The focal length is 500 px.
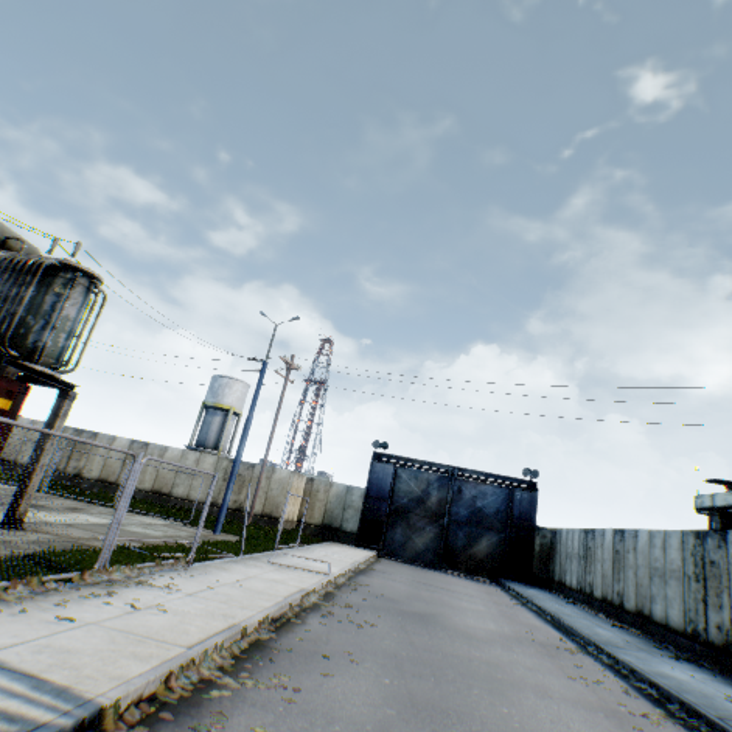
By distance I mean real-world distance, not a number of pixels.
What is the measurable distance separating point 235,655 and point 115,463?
29.5 metres

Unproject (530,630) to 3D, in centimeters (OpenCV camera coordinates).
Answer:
(482, 763, 1513)

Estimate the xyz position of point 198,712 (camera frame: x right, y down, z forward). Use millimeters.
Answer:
(-1677, 3451, 5371)

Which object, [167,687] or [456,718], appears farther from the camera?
[456,718]

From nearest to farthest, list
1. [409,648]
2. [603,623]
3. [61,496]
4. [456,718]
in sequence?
[456,718] < [409,648] < [603,623] < [61,496]

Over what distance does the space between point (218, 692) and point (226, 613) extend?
9.50 ft

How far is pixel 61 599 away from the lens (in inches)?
298

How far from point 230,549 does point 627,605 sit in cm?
1493

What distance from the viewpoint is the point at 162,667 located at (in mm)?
5772

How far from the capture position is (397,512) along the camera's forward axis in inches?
1327

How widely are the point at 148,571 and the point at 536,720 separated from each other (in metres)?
7.48

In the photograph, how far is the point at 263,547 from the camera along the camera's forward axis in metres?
20.5

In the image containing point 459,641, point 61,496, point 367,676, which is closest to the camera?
point 367,676

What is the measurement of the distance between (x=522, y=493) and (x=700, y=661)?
62.6 feet

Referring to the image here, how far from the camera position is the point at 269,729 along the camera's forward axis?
17.4 feet

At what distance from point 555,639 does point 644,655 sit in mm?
2177

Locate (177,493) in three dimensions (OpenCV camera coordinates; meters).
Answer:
(-11.69, 7.83, 32.15)

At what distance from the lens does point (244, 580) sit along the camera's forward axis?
12240 mm

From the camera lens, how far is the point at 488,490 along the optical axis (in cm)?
3347

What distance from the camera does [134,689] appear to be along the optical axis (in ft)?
16.9

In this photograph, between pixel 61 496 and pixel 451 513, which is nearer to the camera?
pixel 61 496

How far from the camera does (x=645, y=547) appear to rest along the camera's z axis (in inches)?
728

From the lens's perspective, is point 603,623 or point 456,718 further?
point 603,623
